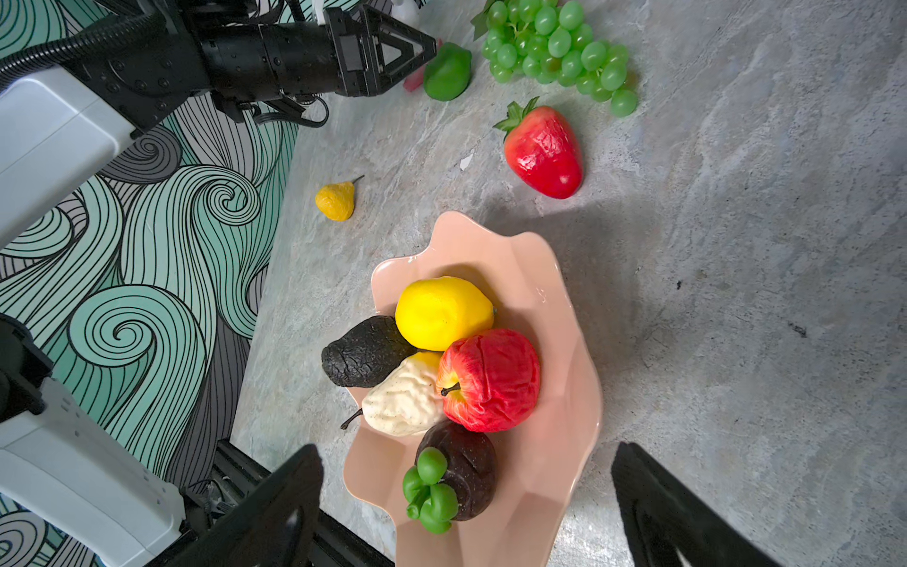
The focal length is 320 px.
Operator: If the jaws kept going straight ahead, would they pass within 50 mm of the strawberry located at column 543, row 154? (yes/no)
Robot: No
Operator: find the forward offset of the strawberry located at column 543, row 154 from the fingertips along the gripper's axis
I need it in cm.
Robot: About 21.1 cm
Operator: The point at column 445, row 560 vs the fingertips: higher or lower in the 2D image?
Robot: Lower
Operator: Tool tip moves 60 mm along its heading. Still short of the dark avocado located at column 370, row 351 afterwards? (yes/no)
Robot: Yes
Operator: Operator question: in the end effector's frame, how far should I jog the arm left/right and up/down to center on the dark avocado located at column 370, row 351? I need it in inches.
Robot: Left: 3.1 in, down: 3.4 in
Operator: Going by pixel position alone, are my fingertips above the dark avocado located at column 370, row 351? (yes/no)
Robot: No
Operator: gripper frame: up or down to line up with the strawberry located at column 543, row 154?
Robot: Up
